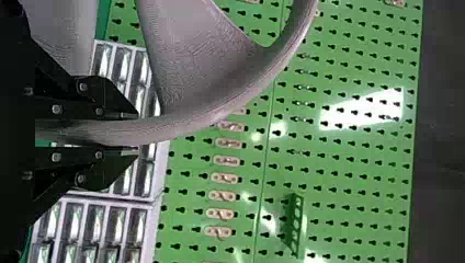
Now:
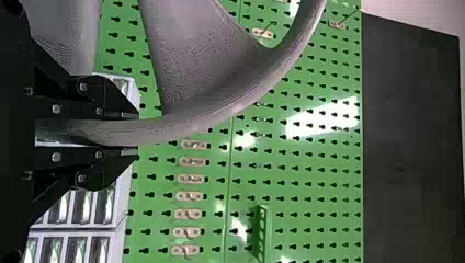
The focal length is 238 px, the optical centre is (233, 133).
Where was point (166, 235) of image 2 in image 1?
[199, 214]
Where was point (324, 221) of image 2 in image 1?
[364, 216]
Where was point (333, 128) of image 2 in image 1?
[381, 117]
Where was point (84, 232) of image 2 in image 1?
[125, 204]
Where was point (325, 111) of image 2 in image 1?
[373, 97]
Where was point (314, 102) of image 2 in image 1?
[361, 87]
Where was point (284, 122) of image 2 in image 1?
[327, 107]
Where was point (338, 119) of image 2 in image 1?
[387, 108]
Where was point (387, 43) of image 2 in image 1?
[454, 22]
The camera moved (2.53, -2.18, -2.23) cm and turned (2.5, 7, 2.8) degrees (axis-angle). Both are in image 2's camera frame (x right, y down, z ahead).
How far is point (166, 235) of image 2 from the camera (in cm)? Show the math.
Same point in image 1: (199, 214)
Lens distortion: small
Without the rotation = (199, 214) rotated by (-2.5, -7, -2.8) degrees = (172, 230)
Parallax in x = 172 − 166 = 6 px, too small to triangulate
Depth ≈ 64.7 cm
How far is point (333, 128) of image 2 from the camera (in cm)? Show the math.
Same point in image 1: (381, 117)
Lens distortion: small
Without the rotation = (381, 117) rotated by (-2.5, -7, -2.8) degrees = (342, 122)
Parallax in x = 342 − 333 = 9 px, too small to triangulate
Depth ≈ 84.0 cm
